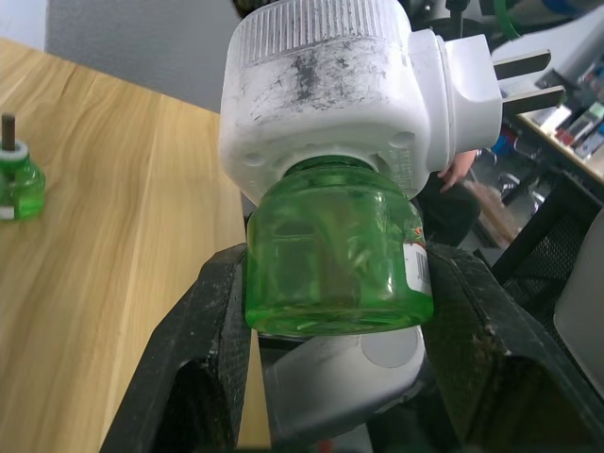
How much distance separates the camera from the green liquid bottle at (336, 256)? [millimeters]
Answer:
70 millimeters.
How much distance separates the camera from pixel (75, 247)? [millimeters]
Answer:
271 millimeters.
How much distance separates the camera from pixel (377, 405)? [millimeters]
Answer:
349 millimeters.
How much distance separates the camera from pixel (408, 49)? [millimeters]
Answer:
91 millimeters.
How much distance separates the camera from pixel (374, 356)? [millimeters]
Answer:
354 millimeters.
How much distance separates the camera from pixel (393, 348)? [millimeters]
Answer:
350 millimeters.
